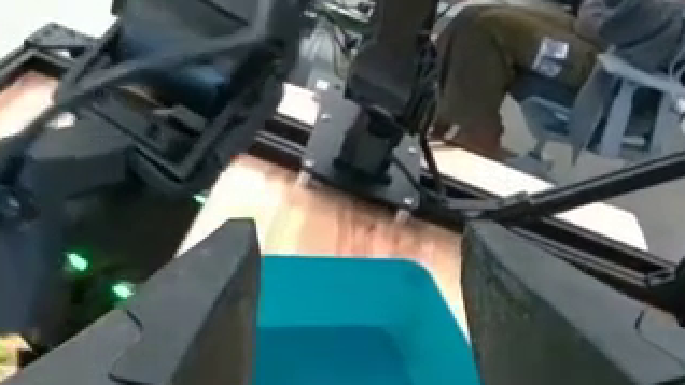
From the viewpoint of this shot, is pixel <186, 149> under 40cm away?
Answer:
Yep
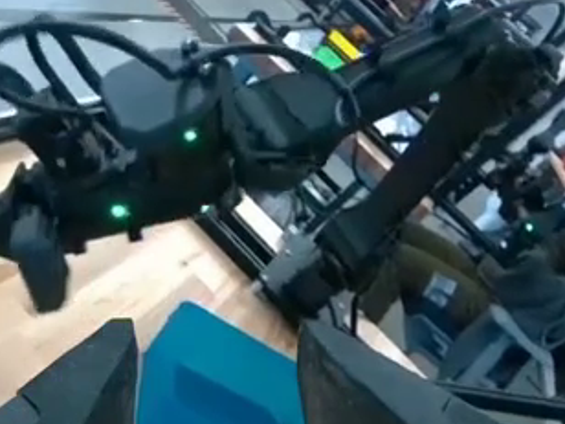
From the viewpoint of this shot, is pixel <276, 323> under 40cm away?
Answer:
Nope
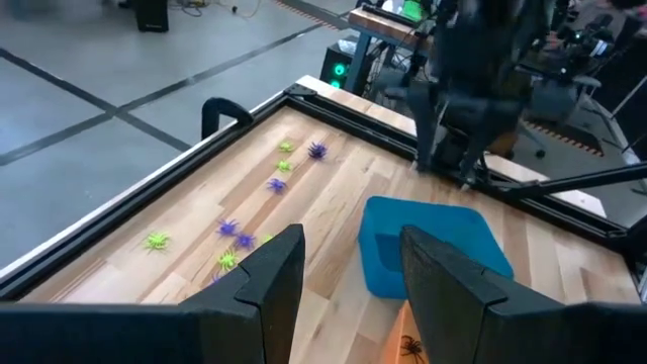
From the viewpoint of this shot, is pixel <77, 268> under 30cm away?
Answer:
Nope
